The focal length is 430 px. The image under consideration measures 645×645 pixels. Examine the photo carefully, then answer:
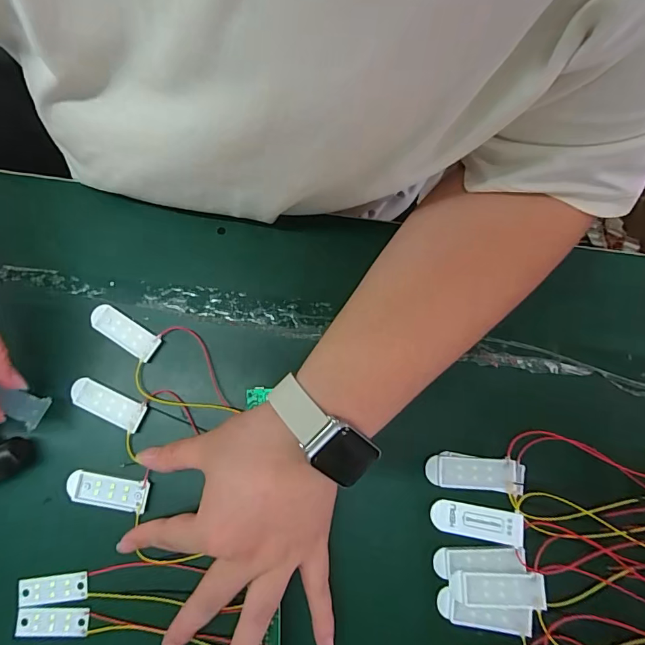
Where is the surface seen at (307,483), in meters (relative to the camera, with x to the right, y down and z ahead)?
(-0.009, 0.093, 0.249)

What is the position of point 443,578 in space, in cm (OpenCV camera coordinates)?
(7.9, 16.9, 29.1)

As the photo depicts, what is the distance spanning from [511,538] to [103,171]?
1.226 feet

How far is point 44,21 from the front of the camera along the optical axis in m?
0.192

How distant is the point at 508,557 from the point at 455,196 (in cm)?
23.8

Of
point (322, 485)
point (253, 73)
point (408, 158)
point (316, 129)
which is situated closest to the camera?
point (253, 73)

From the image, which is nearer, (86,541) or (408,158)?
(408,158)

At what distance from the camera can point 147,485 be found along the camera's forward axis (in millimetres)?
292

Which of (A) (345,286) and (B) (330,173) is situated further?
(A) (345,286)

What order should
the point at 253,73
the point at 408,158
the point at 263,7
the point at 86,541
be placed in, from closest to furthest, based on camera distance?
the point at 263,7, the point at 253,73, the point at 408,158, the point at 86,541

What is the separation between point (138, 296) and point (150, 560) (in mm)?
186

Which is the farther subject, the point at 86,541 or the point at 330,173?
the point at 86,541

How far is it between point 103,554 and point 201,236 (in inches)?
9.30

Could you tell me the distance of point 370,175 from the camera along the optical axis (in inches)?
9.62

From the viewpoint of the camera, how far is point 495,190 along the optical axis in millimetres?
259

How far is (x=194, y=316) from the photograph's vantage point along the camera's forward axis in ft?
1.044

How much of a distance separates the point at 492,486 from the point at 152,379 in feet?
0.817

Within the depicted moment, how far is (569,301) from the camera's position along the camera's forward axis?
1.074ft

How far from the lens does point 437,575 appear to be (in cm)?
29.3

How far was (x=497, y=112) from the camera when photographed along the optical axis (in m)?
0.196

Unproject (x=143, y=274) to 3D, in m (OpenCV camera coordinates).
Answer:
(-0.140, -0.038, 0.323)

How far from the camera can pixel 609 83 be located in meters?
0.180

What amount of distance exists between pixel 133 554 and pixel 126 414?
0.307ft
